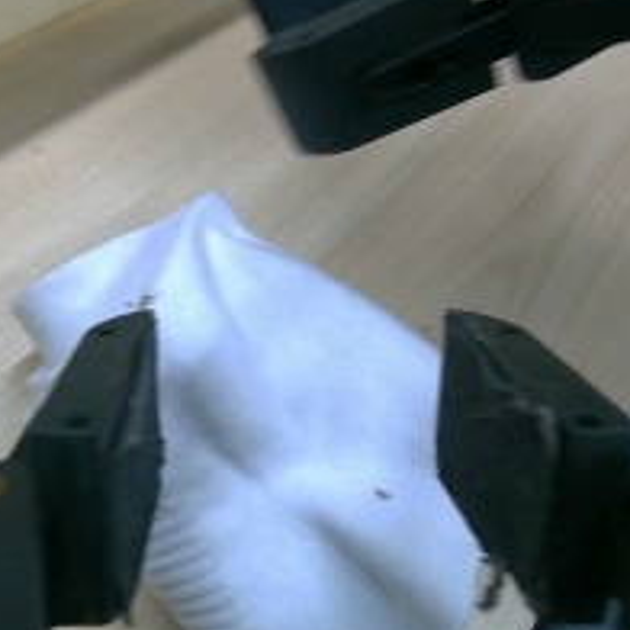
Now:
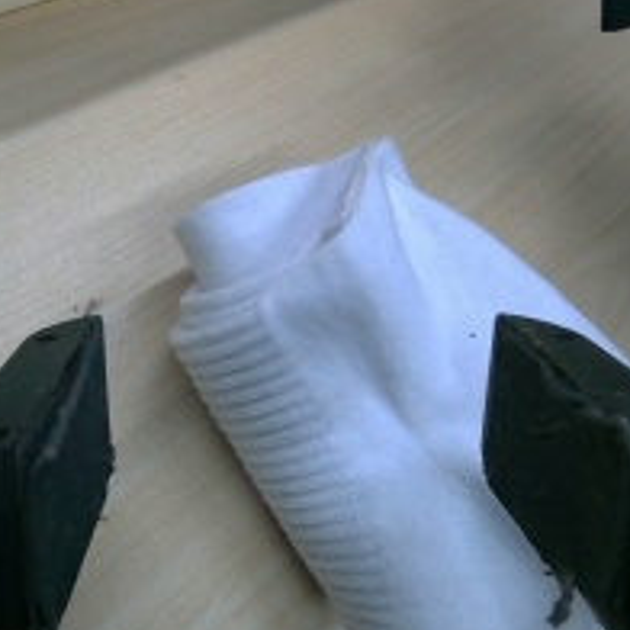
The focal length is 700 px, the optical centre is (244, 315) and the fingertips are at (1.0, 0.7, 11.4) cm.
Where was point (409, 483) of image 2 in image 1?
[254, 533]
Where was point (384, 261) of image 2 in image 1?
[206, 318]
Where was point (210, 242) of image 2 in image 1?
[46, 321]
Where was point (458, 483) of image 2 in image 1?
[304, 526]
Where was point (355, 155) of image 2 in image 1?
[179, 214]
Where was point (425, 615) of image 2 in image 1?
out of view
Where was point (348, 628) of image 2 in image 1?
out of view
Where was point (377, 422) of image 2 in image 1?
[217, 478]
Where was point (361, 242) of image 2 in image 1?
[184, 300]
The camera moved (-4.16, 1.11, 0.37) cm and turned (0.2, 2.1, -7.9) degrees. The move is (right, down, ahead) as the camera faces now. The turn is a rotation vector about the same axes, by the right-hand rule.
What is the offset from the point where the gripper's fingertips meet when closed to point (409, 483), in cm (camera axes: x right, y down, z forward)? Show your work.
In image 1: (254, 533)
Lens distortion: small
Corrected for the turn = (254, 533) rotated by (-0.2, -2.1, 7.9) degrees = (198, 533)
Disparity in x = 198 - 409 = -211 px
Pixels from centre = 198 - 244 = -46 px
Depth = (focal length * move right - pixels from centre * move ahead) / disparity = (700 * (-4.16) - (-46) * 0.37) / (-211) = (-2912 - (-17.02)) / (-211) = -2894.98 / (-211) = 13.7 cm
Right of the camera = (x - centre x) * depth / focal length = (409 - 244) * 13.7 / 700 = 3.2 cm
Down from the camera = (y - centre y) * depth / focal length = (483 - 315) * 13.7 / 700 = 3.3 cm
From the fingertips = (right, down, depth) - fingertips = (3.2, 3.3, 13.7) - (1.0, 0.7, 11.4) = (2.2, 2.6, 2.3) cm
Would the fingertips close on that exact spot? no
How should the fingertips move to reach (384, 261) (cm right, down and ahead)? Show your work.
In image 1: (206, 318)
Lens distortion: small
Corrected for the turn = (206, 318) rotated by (-0.2, -2.1, 7.9) degrees = (180, 313)
Disparity in x = 180 - 384 = -204 px
Pixels from centre = 180 - 244 = -64 px
Depth = (focal length * move right - pixels from centre * move ahead) / disparity = (700 * (-4.16) - (-64) * 0.37) / (-204) = (-2912 - (-23.68)) / (-204) = -2888.32 / (-204) = 14.2 cm
Right of the camera = (x - centre x) * depth / focal length = (384 - 244) * 14.2 / 700 = 2.8 cm
Down from the camera = (y - centre y) * depth / focal length = (261 - 315) * 14.2 / 700 = -1.1 cm
From the fingertips = (right, down, depth) - fingertips = (2.8, -1.1, 14.2) - (1.0, 0.7, 11.4) = (1.8, -1.8, 2.8) cm
Would the fingertips close on that exact spot? no
